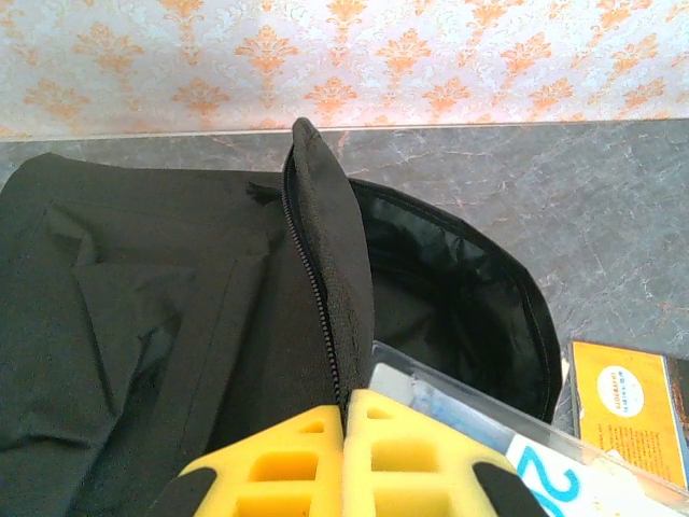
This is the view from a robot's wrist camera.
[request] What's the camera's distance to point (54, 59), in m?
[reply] 0.385 m
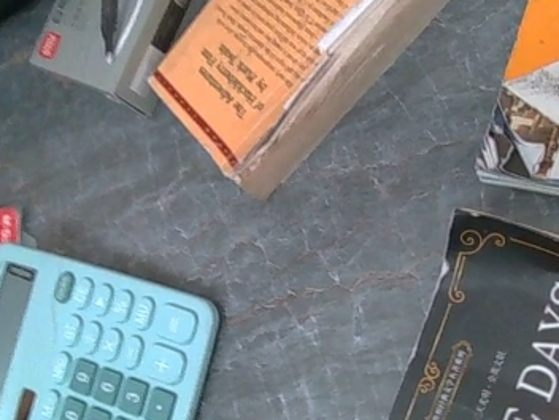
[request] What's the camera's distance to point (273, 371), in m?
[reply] 0.301 m
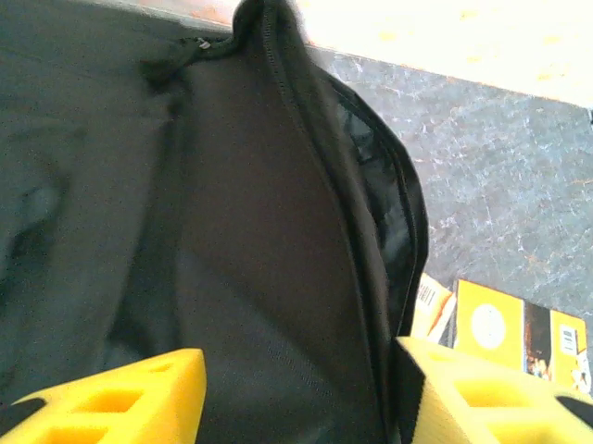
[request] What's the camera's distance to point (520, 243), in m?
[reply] 0.494 m
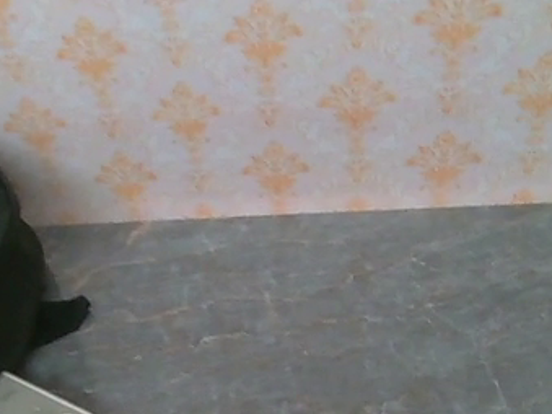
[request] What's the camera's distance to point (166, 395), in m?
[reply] 0.433 m
